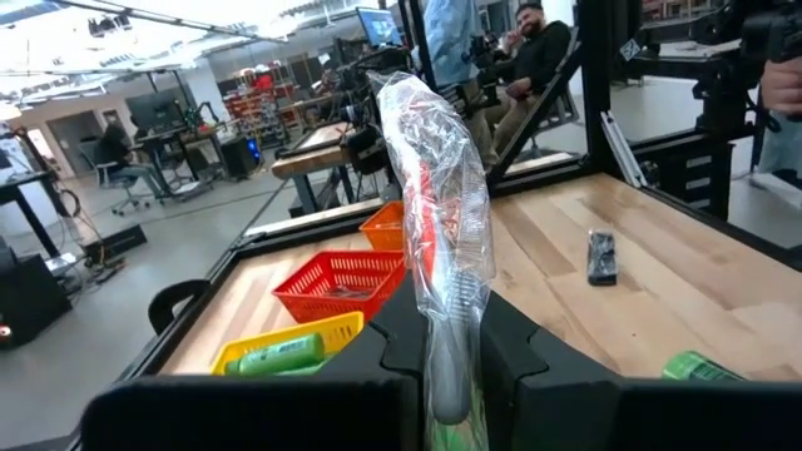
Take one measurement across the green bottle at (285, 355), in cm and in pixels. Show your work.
Actual size ≈ 11.1 cm
Edge pixels: (224, 371), (324, 346)
Size in pixels = √((324 − 224)² + (371 − 346)²) = 103 px
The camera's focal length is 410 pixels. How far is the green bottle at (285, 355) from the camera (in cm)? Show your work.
Depth = focal length × actual size ÷ size in pixels = 410 × 11.1 ÷ 103 = 44.2 cm
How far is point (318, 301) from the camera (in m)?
0.505
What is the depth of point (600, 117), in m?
0.793
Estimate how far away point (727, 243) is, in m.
0.478
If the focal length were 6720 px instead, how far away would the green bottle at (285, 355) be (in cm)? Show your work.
Depth = focal length × actual size ÷ size in pixels = 6720 × 11.1 ÷ 103 = 724.2 cm
